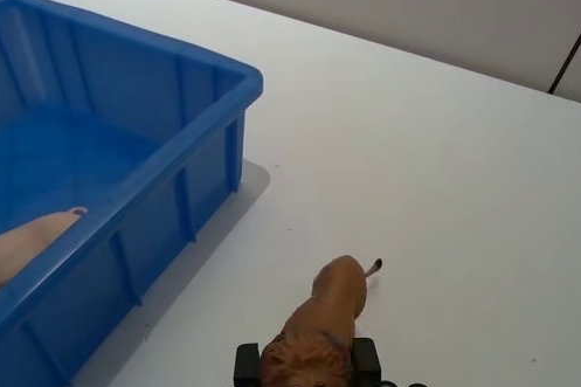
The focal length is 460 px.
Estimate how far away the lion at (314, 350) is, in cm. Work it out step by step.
Actual size ≈ 2.8 cm
Opposite edges: (271, 340), (350, 359)
Size in pixels = sqrt((350 - 271)^2 + (359 - 340)^2) = 81 px
Distance from the camera = focal length * actual size / size in pixels = 460 * 2.8 / 81 = 15.9 cm
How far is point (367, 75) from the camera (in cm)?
39.6
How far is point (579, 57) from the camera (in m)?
0.396
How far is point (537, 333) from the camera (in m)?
0.237
